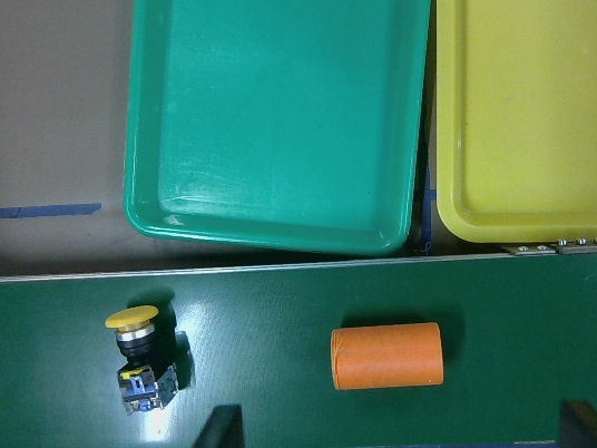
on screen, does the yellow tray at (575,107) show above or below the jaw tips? above
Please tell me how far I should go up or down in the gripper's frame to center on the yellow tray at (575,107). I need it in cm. 12.9 cm up
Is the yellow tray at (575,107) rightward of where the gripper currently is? yes
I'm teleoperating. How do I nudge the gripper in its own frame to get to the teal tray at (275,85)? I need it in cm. 8.7 cm left; 15.0 cm up; 32.2 cm forward
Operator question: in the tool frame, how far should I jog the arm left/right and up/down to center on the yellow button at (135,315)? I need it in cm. 18.5 cm left; 3.7 cm down
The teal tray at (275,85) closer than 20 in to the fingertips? yes
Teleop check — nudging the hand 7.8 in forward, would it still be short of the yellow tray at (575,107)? yes
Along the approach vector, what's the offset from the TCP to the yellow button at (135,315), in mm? 236 mm
